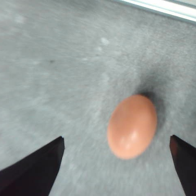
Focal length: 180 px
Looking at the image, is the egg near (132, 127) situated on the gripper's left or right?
Right.
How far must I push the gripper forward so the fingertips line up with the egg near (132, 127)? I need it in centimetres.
About 3.3 centimetres.
